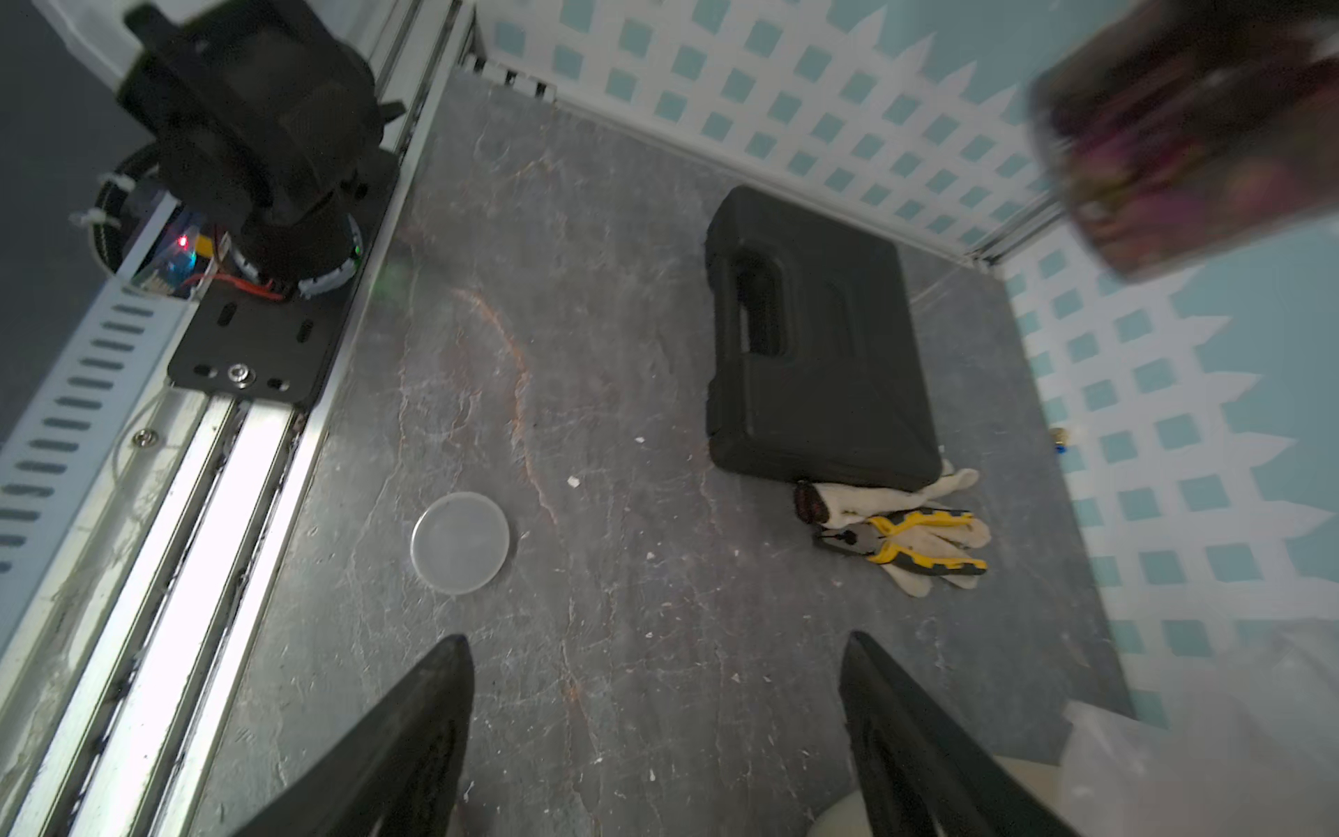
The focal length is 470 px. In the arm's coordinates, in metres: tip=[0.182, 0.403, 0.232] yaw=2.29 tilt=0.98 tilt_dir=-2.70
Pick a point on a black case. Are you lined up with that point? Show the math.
Black case: at (817, 347)
Going straight down, the gripper lands at: (520, 659)
Error right in the image ~ 0.191 m
Error up in the image ~ 0.209 m
Image right, in the arm's axes = (cos(yaw), sin(yaw)) = (cos(2.29), sin(2.29)) = (-0.659, 0.752)
Image up, in the arm's axes = (-sin(yaw), cos(yaw)) = (-0.752, -0.659)
Move = error right * image right + error up * image up = 0.191 * (-0.659, 0.752) + 0.209 * (-0.752, -0.659) = (-0.283, 0.006) m
Goal = tip + move = (0.182, 0.403) + (-0.283, 0.006) = (-0.101, 0.409) m
Distance to move = sqrt((-0.283)**2 + 0.006**2) = 0.283 m
Lined up (within 0.02 m)? 0.283 >= 0.02, so no
